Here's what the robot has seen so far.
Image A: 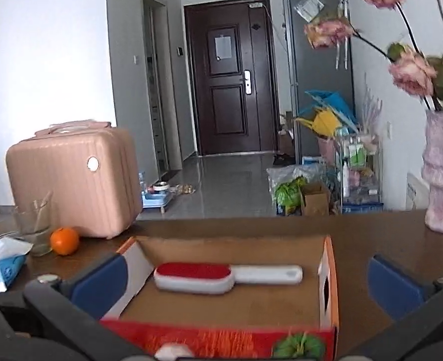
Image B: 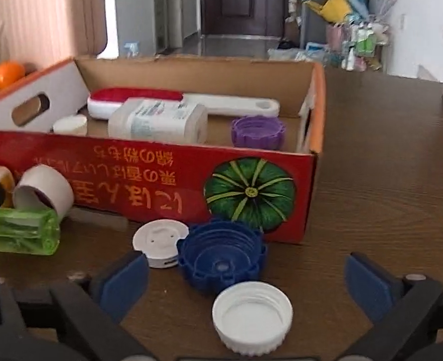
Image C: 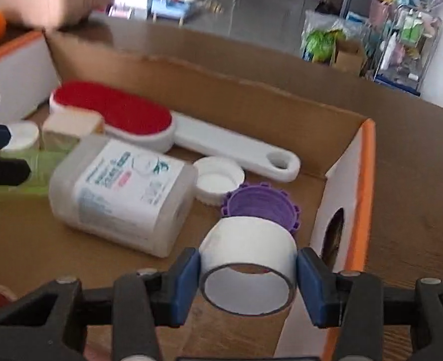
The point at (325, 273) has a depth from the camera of 0.1 m.
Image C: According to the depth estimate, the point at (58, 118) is 0.3 m from the camera.
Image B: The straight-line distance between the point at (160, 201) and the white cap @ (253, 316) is 0.1 m.
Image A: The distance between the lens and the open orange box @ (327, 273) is 0.5 m.
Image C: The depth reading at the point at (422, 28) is 1.5 m.
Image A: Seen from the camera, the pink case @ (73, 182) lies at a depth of 0.8 m.
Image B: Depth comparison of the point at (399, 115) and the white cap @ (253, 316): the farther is the point at (399, 115).
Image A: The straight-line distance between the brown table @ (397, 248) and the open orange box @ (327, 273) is 0.2 m.
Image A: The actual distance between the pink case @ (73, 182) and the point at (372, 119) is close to 2.1 m.
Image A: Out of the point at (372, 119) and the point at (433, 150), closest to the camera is the point at (433, 150).
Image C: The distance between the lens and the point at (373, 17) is 2.3 m.
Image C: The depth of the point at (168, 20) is 2.8 m.
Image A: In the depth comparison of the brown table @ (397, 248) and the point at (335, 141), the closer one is the brown table @ (397, 248).
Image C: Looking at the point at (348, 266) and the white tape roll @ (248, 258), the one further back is the point at (348, 266).
